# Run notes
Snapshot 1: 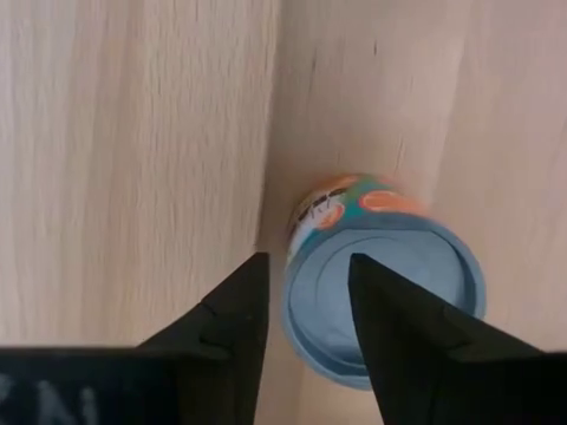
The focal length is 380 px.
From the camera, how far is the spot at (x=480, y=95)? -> ~0.157 m
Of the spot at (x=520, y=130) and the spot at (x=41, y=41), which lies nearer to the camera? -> the spot at (x=41, y=41)
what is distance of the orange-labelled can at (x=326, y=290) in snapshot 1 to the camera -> ~0.125 m
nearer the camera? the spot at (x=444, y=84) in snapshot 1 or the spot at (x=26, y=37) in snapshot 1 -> the spot at (x=26, y=37) in snapshot 1
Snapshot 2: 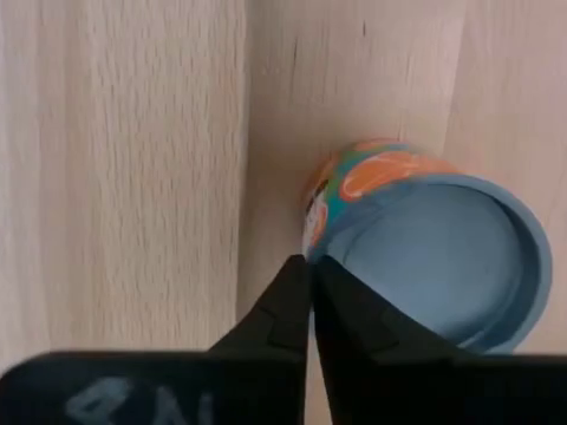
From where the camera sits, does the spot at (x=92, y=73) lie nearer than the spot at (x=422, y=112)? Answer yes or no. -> yes
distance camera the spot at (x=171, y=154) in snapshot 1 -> ~0.122 m
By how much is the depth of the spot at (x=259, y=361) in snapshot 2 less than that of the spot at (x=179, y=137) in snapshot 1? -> 0.087 m
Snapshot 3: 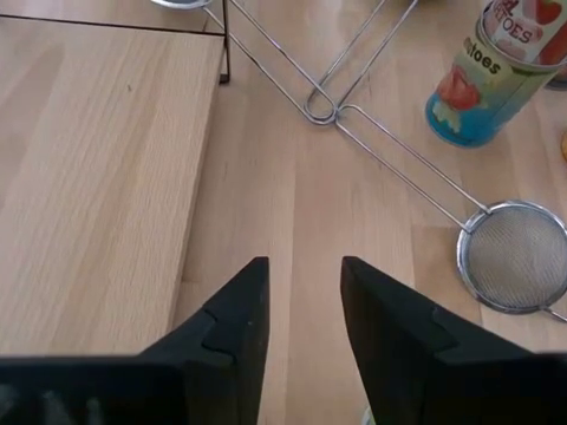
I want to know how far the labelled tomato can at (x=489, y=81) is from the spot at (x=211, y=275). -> ~0.248 m
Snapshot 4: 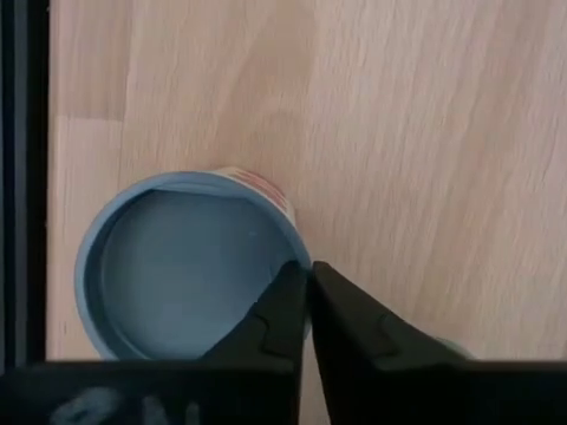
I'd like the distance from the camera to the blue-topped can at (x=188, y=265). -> ~0.112 m
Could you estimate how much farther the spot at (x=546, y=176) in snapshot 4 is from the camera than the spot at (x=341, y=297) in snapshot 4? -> ~0.073 m
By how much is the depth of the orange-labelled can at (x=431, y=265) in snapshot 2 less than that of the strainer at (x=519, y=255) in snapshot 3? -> 0.160 m
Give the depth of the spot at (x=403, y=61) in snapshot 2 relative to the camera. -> ~0.137 m
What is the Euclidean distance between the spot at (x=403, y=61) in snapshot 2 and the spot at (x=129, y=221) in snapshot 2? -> ~0.107 m
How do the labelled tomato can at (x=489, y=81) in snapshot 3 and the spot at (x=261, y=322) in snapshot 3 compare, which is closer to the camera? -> the spot at (x=261, y=322) in snapshot 3
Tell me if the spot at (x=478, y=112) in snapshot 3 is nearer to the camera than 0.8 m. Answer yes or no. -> yes
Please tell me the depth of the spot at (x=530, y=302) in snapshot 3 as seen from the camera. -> ~0.273 m
